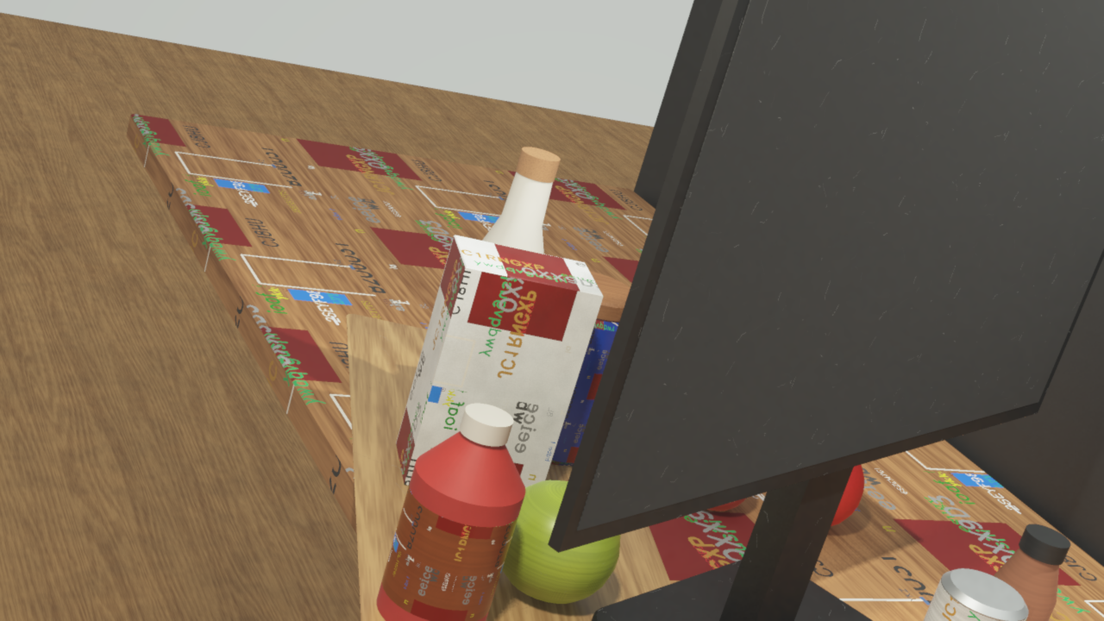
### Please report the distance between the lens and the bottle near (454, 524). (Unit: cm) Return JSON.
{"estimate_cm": 94.5}

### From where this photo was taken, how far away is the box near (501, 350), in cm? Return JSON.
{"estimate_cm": 112.6}

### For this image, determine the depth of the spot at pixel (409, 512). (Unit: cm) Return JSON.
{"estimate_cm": 96.2}

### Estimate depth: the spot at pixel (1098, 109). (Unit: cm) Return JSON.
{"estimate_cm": 106.5}

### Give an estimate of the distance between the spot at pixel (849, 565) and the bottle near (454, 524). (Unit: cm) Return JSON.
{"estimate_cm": 42.0}

